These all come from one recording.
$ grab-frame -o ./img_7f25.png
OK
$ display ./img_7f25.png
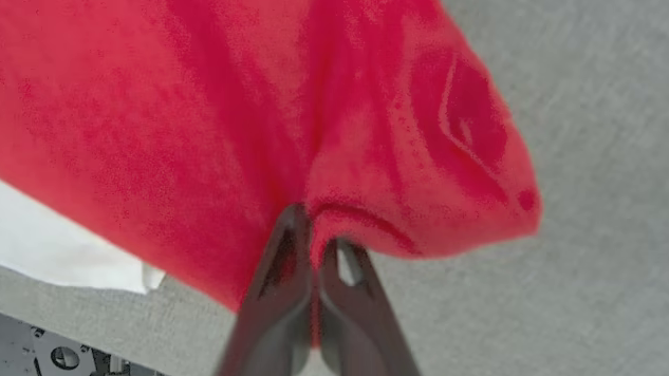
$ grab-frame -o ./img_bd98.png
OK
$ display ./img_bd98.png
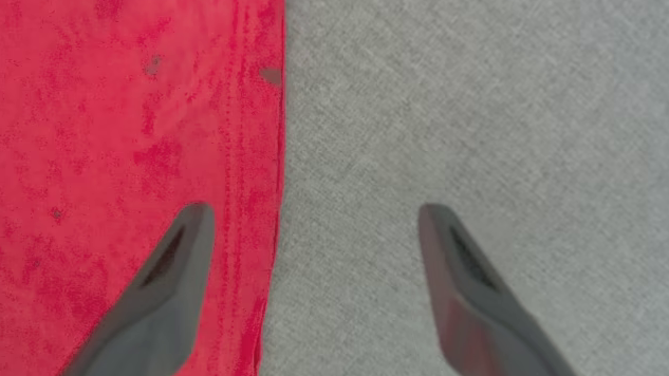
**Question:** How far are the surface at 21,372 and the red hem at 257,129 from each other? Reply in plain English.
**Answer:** The estimated distance from the red hem at 257,129 to the surface at 21,372 is 122mm.

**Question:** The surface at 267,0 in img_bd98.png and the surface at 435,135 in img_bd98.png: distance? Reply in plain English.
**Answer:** A string stretched from the surface at 267,0 in img_bd98.png to the surface at 435,135 in img_bd98.png would measure 78mm.

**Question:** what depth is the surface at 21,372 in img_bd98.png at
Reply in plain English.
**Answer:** Along the camera's viewing axis, the surface at 21,372 in img_bd98.png is 176mm out.

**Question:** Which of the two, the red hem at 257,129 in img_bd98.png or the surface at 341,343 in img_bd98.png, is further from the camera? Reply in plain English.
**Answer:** Between the surface at 341,343 in img_bd98.png and the red hem at 257,129 in img_bd98.png, the one that lies farther from the camera is the surface at 341,343 in img_bd98.png.

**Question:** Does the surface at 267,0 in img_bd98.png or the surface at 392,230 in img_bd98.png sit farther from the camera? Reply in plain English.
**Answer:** Of the surface at 267,0 in img_bd98.png and the surface at 392,230 in img_bd98.png, the camera is farther from the surface at 392,230 in img_bd98.png.

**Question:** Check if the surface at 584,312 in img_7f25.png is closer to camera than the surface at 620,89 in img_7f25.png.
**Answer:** No.

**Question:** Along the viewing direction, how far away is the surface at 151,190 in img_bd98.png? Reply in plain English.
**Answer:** The surface at 151,190 in img_bd98.png sits 175mm from the camera.

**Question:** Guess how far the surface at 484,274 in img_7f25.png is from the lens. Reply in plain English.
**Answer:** The range from the camera to the surface at 484,274 in img_7f25.png is 170mm.

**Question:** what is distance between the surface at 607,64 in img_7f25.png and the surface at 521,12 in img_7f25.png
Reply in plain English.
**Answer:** The distance separating the surface at 607,64 in img_7f25.png and the surface at 521,12 in img_7f25.png is roughly 30mm.

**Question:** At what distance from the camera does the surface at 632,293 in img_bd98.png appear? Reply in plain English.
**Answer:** Judging by eye, the surface at 632,293 in img_bd98.png is 232mm from the camera.

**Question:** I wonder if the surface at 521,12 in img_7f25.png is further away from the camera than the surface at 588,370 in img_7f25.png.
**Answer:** No.

